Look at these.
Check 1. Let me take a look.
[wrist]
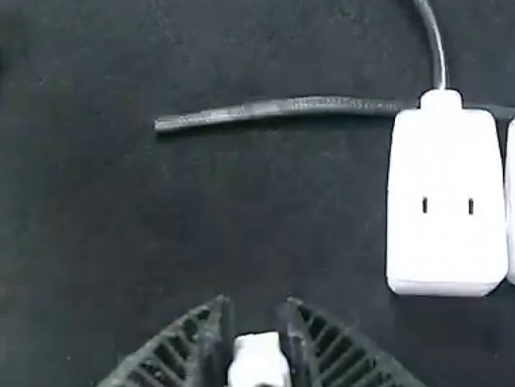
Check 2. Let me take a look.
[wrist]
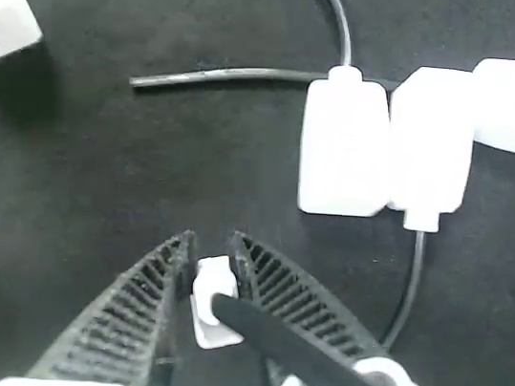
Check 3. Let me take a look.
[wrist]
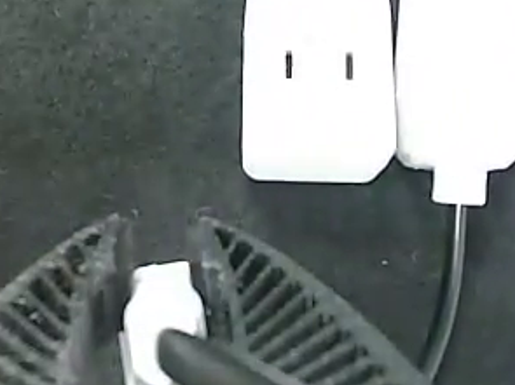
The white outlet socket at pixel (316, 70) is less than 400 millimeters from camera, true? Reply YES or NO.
YES
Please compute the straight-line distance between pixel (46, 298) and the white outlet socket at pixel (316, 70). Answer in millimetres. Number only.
71
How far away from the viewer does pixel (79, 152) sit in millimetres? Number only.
171
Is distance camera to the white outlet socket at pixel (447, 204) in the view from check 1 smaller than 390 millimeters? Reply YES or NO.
YES
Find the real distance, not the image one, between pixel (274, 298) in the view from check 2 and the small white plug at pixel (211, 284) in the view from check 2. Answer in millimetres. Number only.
21
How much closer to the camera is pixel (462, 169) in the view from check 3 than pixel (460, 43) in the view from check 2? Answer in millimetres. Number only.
32
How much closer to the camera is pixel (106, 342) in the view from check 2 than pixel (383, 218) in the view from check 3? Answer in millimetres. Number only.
86
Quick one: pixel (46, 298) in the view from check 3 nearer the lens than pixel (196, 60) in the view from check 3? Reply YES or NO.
YES
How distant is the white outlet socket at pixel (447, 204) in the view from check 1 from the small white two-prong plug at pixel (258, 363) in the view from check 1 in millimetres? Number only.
70
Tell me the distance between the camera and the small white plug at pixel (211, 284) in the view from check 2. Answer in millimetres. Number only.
116
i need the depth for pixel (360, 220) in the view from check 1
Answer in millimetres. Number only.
181
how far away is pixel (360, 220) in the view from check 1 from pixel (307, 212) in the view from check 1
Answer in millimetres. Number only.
16
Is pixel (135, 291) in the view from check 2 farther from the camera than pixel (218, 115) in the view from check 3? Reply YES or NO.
NO
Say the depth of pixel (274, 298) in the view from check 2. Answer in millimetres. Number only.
104
